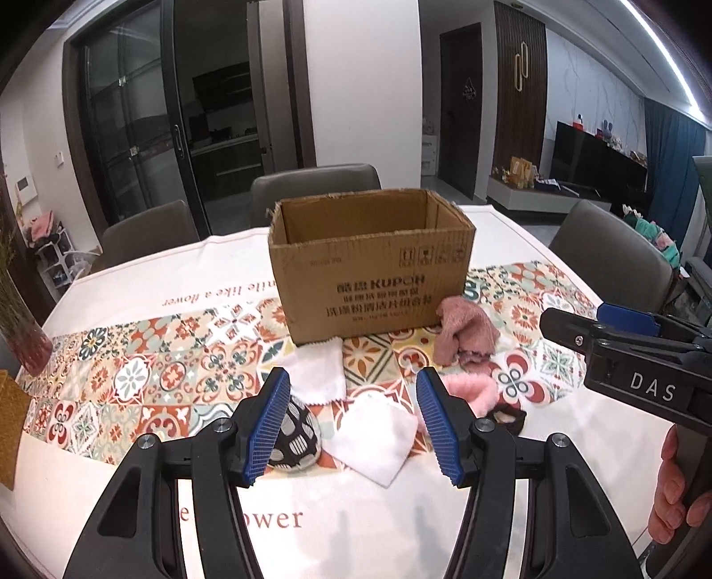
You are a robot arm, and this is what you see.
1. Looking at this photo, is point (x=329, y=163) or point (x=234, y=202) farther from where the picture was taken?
point (x=234, y=202)
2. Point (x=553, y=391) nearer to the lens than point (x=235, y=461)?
no
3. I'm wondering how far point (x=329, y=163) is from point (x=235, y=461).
58.7 inches
